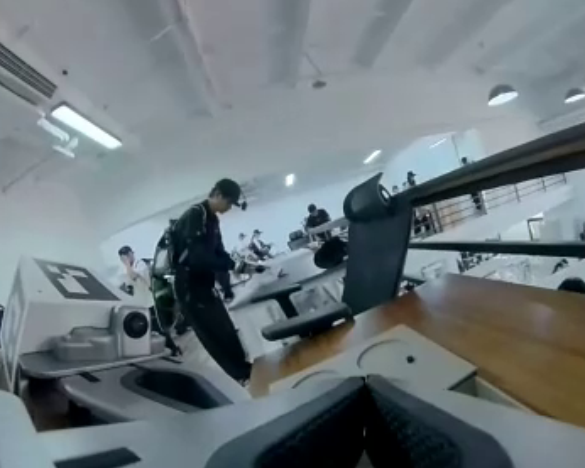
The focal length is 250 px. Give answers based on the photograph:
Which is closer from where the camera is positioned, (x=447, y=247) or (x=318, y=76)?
(x=447, y=247)

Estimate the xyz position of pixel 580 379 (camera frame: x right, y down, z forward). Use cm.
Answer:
(29.1, 15.5, 13.4)

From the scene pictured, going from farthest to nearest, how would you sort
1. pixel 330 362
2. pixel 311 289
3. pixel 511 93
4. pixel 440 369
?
pixel 511 93 > pixel 311 289 > pixel 330 362 > pixel 440 369

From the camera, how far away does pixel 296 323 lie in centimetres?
60.4

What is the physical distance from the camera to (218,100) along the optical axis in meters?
3.786

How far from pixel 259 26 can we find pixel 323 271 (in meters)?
3.066

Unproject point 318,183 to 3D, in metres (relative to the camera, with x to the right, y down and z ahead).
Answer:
(0.475, -0.967, 4.877)

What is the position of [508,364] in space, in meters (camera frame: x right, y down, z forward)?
(0.261, 0.166, 0.223)

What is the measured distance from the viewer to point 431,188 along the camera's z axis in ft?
2.292

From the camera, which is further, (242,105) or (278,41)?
(242,105)

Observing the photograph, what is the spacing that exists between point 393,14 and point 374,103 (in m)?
1.429

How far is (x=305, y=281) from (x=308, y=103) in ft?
11.585

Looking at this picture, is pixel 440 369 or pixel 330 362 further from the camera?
pixel 330 362

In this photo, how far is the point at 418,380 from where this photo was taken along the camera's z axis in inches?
9.03

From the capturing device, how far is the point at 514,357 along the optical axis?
0.226 meters

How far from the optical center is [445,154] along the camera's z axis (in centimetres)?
423.6

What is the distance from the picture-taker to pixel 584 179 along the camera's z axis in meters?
3.156

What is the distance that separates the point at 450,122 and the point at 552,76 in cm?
285.1

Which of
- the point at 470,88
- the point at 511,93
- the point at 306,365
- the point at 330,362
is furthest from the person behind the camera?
the point at 470,88

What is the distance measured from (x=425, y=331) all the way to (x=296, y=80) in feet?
14.461

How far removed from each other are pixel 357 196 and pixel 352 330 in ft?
2.115

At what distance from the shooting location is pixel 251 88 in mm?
3871

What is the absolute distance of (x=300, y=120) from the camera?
13.228 ft
